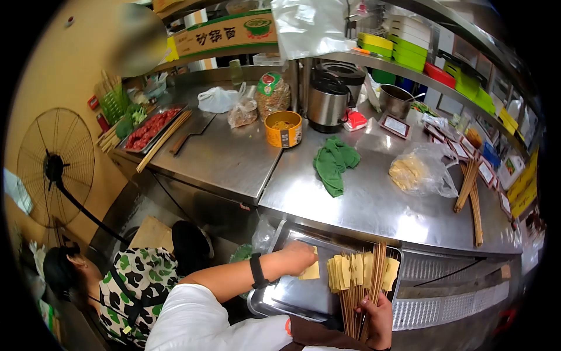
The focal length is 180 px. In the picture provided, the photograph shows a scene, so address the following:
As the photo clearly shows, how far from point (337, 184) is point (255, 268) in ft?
1.00

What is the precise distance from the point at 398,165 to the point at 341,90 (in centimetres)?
30.2

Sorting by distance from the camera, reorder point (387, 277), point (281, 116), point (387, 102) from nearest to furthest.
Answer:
point (387, 277) → point (281, 116) → point (387, 102)

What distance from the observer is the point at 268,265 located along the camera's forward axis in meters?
0.33

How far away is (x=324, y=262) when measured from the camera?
0.45 meters

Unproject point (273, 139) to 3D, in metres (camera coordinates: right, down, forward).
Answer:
(-0.010, -0.120, 0.561)

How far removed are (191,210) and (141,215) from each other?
38.84 inches

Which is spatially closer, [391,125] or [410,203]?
[410,203]

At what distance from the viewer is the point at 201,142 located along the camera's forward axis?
0.64 meters

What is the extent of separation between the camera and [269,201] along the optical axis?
1.551ft

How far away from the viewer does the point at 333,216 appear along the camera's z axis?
43.0cm

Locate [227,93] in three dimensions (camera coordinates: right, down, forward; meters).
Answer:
(-0.234, -0.404, 0.768)

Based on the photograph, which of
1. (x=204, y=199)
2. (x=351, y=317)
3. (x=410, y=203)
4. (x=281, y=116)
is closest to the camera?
(x=351, y=317)

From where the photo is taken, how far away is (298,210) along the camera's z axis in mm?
447

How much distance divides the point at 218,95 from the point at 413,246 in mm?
980

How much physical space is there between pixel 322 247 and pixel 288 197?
0.596 ft

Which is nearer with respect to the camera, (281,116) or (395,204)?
(395,204)

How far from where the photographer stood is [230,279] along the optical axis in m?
0.30

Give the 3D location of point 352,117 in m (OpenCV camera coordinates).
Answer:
(0.292, -0.231, 0.620)

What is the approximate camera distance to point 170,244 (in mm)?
813

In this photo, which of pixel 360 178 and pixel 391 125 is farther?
pixel 391 125

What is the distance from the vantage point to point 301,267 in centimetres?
36.0

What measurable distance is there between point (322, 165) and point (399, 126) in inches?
18.65
